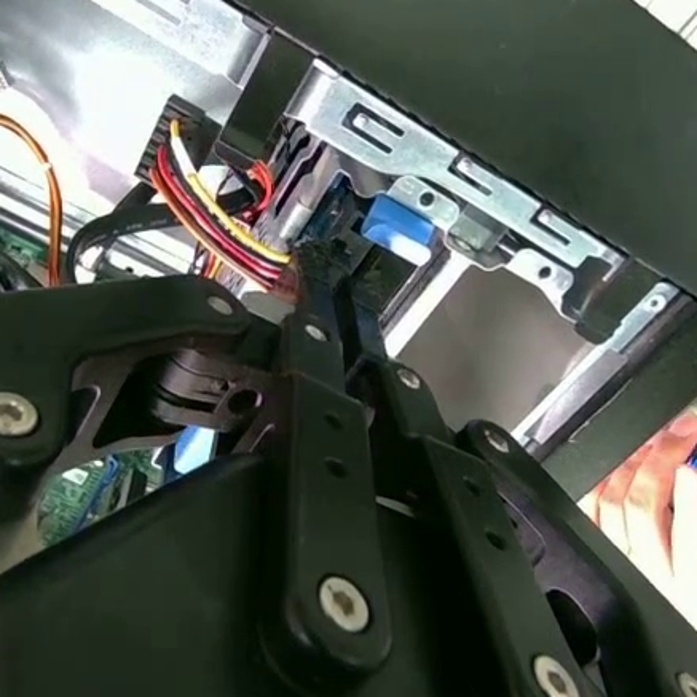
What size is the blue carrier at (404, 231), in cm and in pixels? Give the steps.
Real span ≈ 1.6 cm
Opposite edges: (367, 211), (430, 246)
Span in pixels = √((430 − 367)² + (246 − 211)²) = 72 px
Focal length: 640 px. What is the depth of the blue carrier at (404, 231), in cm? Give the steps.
Depth = focal length × real span / span in pixels = 640 × 1.6 / 72 = 14.2 cm
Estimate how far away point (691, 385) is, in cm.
15.0
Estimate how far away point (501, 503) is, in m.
0.09
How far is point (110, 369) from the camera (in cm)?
9.1
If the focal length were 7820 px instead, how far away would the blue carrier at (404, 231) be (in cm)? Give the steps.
Depth = focal length × real span / span in pixels = 7820 × 1.6 / 72 = 173.8 cm
